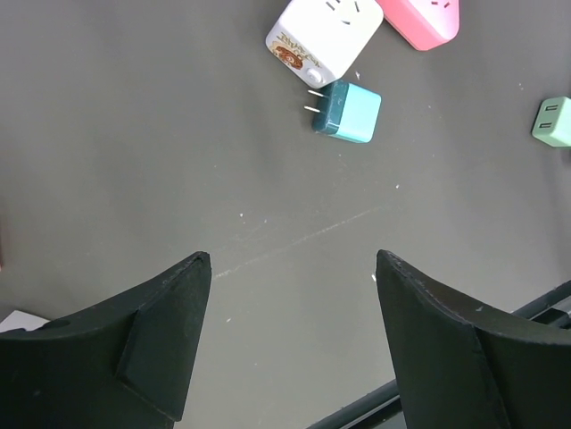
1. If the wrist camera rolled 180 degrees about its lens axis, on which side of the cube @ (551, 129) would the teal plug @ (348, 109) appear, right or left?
right
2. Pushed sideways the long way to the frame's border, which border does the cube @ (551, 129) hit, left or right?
left
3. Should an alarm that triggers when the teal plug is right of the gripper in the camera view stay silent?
no
